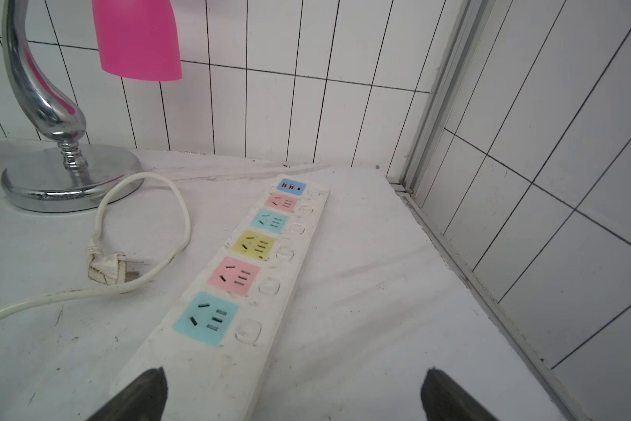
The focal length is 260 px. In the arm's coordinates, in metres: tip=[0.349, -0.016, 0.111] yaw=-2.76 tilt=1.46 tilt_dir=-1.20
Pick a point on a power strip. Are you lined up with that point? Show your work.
Power strip: at (213, 341)
Going straight down, the gripper lands: below the picture
Gap right in the picture ≈ -0.049 m
Gap up in the picture ≈ 0.056 m
Picture right, in the arm's axes = (cos(yaw), sin(yaw)) = (cos(-2.76), sin(-2.76)) = (-0.928, -0.372)
Picture up, in the arm's axes = (-sin(yaw), cos(yaw)) = (0.372, -0.928)
Move = gap right × picture right + gap up × picture up = -0.049 × (-0.928, -0.372) + 0.056 × (0.372, -0.928) = (0.066, -0.034) m
New position = tip + move = (0.349, -0.016) + (0.066, -0.034) = (0.415, -0.050) m
Distance to move = √(0.066² + (-0.034)²) = 0.074 m
Lined up (within 0.02 m)? 0.074 ≥ 0.02, so no
